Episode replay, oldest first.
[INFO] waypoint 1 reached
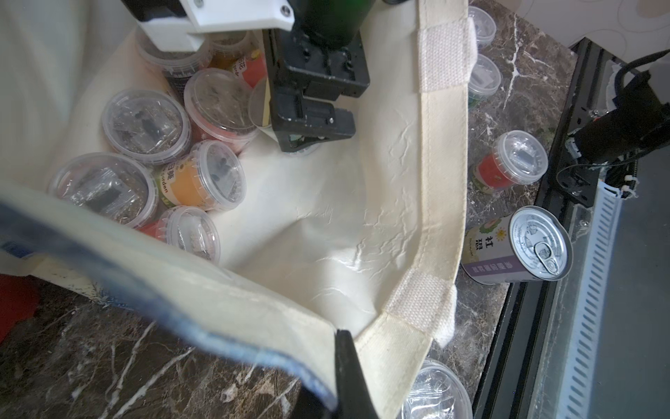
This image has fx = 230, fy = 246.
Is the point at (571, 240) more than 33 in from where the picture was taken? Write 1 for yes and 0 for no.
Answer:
0
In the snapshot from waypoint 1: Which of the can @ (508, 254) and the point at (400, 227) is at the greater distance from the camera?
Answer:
The can @ (508, 254)
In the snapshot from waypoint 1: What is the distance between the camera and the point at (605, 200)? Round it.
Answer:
15 in
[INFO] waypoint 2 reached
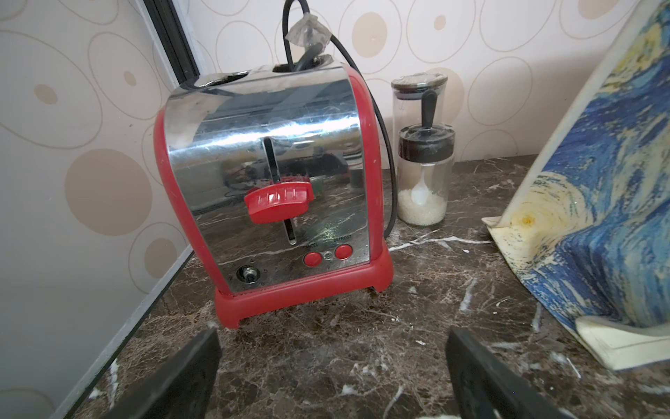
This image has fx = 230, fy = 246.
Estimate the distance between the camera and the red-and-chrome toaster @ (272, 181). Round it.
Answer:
7 in
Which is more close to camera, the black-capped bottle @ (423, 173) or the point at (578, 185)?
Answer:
The point at (578, 185)
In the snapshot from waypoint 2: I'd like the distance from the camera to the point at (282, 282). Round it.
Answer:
8 in
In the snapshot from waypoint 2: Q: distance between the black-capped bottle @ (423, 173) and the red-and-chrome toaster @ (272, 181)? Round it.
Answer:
7 in
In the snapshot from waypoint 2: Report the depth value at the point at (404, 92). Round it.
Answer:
11 in
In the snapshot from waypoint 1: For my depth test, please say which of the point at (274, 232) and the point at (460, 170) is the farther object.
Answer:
The point at (274, 232)
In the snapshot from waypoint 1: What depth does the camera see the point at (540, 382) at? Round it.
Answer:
11 in
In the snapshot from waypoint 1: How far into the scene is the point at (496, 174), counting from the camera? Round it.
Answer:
12 in
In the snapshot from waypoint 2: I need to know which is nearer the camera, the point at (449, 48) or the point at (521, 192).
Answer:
The point at (521, 192)
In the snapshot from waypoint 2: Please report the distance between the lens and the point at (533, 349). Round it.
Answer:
7 in
